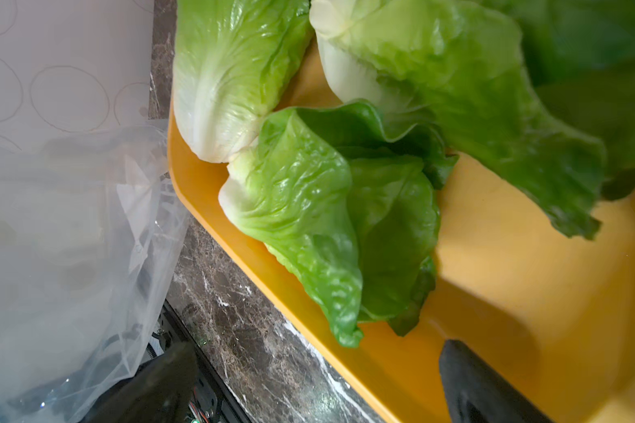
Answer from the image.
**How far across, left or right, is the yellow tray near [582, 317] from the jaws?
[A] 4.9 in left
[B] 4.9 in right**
[B] 4.9 in right

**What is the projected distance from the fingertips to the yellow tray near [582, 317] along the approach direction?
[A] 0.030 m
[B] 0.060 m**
[A] 0.030 m

